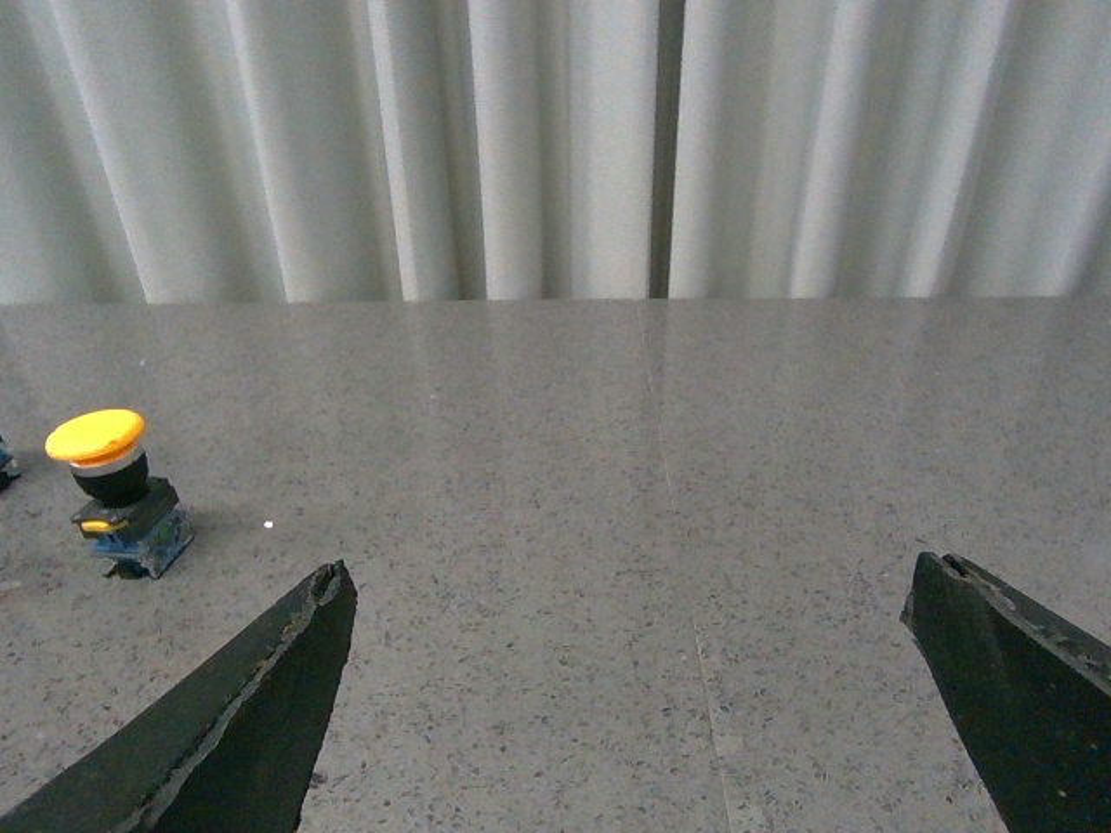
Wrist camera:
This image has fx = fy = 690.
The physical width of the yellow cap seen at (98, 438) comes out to 3.8 centimetres.
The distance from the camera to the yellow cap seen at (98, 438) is 30.0 centimetres.
